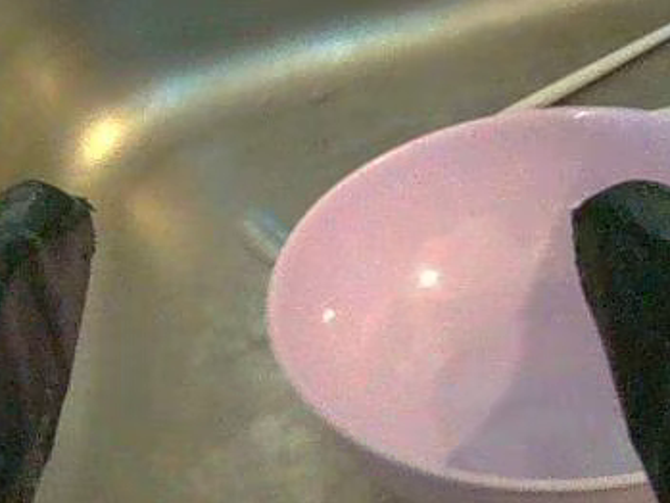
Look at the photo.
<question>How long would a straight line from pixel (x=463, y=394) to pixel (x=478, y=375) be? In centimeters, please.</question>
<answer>0.8 centimeters</answer>
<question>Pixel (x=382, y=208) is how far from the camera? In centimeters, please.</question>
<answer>24.5 centimeters</answer>
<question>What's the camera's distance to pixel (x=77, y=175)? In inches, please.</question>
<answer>13.1 inches</answer>
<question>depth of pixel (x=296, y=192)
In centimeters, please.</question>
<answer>32.7 centimeters</answer>
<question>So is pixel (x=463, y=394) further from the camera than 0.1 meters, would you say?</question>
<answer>yes</answer>
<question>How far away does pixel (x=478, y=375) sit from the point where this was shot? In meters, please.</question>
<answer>0.237 meters</answer>
